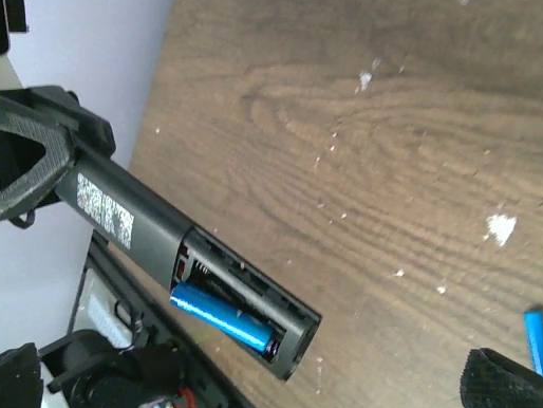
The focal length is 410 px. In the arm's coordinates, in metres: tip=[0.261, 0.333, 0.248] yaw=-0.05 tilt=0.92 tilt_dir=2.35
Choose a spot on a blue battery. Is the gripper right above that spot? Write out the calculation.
Blue battery: pixel (251, 331)
Going straight down, the gripper lands at: (520, 312)
Gap right in the image ≈ -0.044 m
Gap up in the image ≈ 0.002 m
Image right, in the arm's axes = (cos(yaw), sin(yaw)) = (cos(-0.05), sin(-0.05)) = (0.999, -0.050)
Image up, in the arm's axes = (-sin(yaw), cos(yaw)) = (0.050, 0.999)
Move = gap right × image right + gap up × image up = -0.044 × (0.999, -0.050) + 0.002 × (0.050, 0.999) = (-0.044, 0.004) m
Goal = tip + move = (0.261, 0.333) + (-0.044, 0.004) = (0.217, 0.337) m
Distance to move = √((-0.044)² + 0.004²) = 0.044 m
Lined up (within 0.02 m)? 0.044 ≥ 0.02, so no
